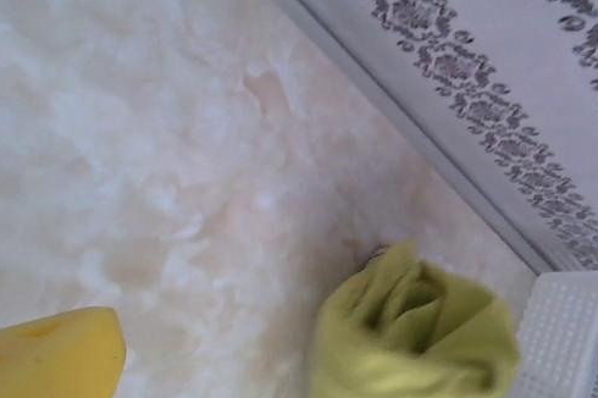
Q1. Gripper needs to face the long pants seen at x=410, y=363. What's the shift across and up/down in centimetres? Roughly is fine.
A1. Right 3 cm, then down 17 cm

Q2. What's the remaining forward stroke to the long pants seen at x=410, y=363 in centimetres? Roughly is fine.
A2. About 14 cm

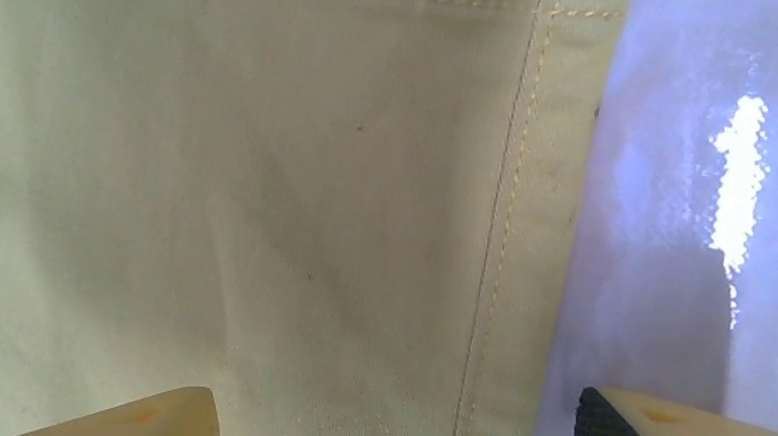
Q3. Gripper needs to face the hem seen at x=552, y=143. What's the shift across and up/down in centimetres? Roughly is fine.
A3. Right 3 cm, then up 4 cm

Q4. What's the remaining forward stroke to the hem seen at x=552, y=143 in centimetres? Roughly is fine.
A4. About 2 cm

